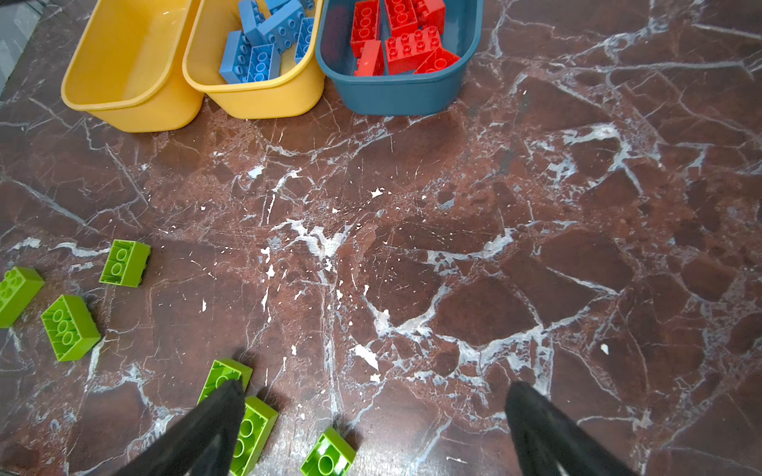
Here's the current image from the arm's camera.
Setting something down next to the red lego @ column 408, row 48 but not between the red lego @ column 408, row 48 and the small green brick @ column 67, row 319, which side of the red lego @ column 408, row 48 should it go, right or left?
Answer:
Right.
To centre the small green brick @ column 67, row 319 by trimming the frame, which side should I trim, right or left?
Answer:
Right.
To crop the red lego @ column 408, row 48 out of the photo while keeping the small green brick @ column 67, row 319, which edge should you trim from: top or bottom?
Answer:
Top.
